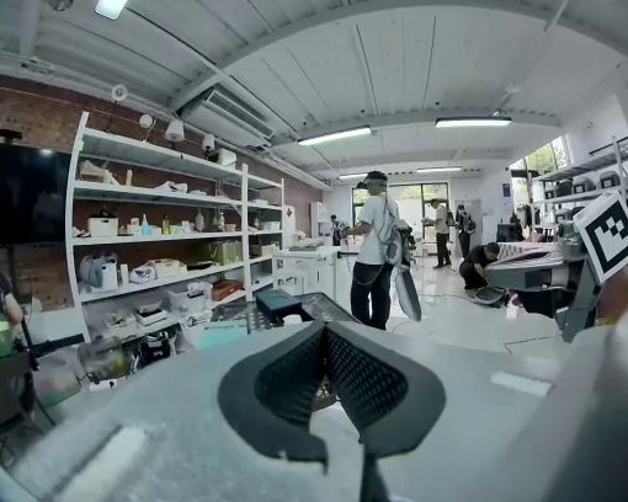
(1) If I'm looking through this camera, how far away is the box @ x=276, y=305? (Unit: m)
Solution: 0.816 metres
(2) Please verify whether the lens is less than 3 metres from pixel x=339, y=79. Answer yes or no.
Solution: Yes
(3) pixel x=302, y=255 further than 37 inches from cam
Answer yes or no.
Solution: Yes
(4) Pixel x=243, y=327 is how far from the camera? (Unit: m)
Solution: 0.665 metres
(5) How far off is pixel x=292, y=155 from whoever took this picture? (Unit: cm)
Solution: 422.7 centimetres
